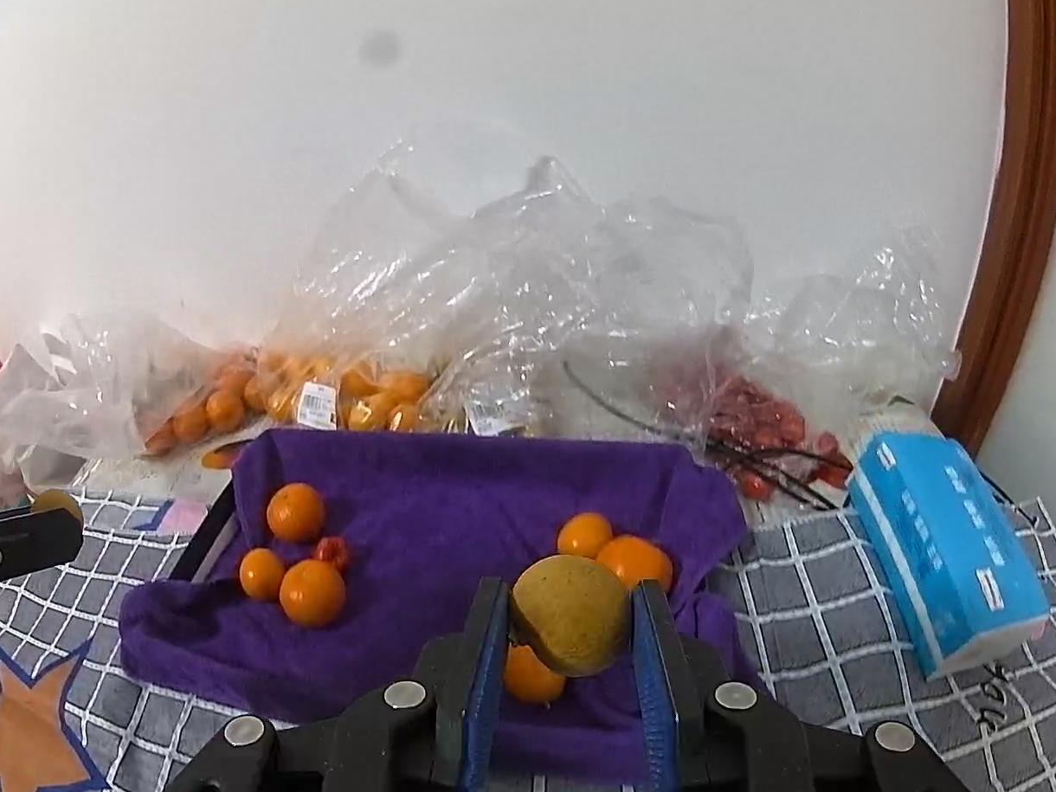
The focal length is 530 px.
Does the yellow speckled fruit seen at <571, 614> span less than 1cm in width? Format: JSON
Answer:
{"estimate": false}
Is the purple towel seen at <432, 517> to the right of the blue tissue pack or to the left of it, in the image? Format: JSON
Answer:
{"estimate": "left"}
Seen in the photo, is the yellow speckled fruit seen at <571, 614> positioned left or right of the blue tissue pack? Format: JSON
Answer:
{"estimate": "left"}
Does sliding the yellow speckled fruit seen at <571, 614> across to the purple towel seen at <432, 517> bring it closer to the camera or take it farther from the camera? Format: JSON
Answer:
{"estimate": "farther"}
